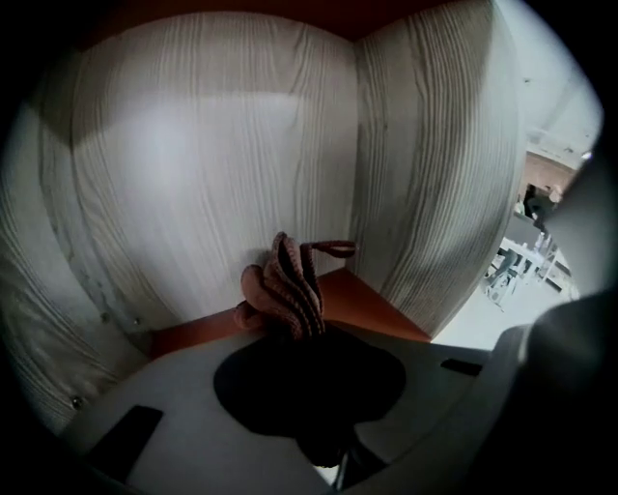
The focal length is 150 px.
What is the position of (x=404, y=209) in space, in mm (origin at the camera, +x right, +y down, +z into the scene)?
(78, -31, 106)

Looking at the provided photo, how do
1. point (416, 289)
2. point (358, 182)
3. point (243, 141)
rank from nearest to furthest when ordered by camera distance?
point (243, 141) → point (416, 289) → point (358, 182)

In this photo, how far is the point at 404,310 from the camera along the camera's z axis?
0.406 feet

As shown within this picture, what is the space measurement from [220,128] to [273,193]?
0.209ft

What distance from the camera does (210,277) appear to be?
0.380 feet

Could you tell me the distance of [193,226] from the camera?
0.093m

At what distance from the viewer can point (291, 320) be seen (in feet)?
0.282

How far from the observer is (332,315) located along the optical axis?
0.435 feet

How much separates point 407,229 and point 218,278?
171 mm

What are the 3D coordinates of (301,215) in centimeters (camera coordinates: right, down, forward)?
(-0.7, -3.0, 13.5)

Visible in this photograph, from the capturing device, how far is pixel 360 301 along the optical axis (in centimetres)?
14.4

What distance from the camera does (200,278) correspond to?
0.111 metres

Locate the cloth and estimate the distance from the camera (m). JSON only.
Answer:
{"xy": [285, 287], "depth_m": 0.091}

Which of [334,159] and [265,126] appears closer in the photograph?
[265,126]

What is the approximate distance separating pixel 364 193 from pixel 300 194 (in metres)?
0.064

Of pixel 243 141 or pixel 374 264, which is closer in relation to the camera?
pixel 243 141

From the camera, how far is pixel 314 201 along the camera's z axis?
5.31 inches

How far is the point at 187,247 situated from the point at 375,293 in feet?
0.608
